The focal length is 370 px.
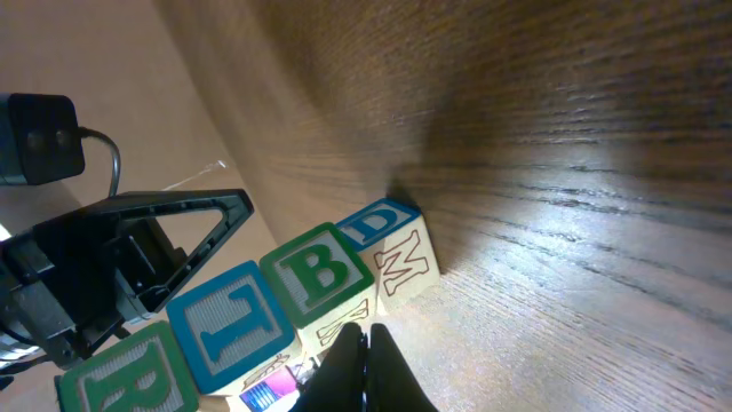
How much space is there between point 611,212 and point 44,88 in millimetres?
833

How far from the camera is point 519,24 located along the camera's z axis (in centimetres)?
6.8

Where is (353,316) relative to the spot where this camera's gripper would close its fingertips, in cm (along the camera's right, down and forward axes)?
(-0.3, 0.3, 3.0)

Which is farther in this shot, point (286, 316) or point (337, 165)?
point (337, 165)

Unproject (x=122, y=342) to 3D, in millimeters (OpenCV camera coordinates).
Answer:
(-68, 39, 104)

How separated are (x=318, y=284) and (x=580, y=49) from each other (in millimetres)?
93

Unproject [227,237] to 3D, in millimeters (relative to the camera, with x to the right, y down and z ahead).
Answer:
(-75, 18, 205)

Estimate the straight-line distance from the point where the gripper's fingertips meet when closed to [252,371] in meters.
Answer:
0.03

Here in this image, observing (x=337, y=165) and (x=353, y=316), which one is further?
(x=337, y=165)

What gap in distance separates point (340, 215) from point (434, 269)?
105mm

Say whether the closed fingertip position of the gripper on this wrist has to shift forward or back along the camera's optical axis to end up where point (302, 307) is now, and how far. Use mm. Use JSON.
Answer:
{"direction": "forward", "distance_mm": 20}

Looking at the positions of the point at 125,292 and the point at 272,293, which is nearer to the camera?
the point at 272,293

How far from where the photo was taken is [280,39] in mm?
181

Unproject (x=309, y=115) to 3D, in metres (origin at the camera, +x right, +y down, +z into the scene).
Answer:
(-0.029, -0.048, 0.199)

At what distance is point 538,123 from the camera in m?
0.08

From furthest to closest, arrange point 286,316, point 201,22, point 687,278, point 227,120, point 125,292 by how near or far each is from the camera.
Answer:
point 227,120 → point 201,22 → point 125,292 → point 286,316 → point 687,278

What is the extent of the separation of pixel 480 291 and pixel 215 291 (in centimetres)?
8.8

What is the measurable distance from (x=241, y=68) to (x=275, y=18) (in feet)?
0.40

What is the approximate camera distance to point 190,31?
1.397ft

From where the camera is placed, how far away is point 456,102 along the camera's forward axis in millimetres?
94

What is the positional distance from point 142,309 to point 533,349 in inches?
7.40

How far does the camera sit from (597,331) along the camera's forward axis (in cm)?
8.9

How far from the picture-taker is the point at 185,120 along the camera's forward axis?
708mm

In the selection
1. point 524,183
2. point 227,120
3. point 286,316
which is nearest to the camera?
point 524,183

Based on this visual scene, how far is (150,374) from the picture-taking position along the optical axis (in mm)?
101

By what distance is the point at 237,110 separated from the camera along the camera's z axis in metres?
0.40

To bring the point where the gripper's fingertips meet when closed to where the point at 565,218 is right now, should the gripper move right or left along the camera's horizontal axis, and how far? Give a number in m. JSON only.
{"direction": "right", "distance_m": 0.045}
